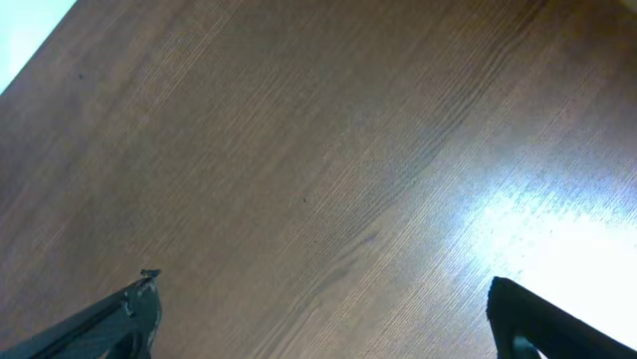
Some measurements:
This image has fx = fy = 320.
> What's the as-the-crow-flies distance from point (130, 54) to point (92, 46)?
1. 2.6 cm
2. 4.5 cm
2
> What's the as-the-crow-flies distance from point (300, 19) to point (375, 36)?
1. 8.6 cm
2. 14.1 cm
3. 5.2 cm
1
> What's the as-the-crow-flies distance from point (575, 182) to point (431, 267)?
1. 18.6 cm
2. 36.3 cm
1
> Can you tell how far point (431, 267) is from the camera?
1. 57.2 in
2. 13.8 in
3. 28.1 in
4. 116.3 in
2
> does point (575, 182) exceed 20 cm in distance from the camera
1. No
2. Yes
2
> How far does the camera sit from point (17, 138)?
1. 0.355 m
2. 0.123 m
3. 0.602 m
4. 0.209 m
1
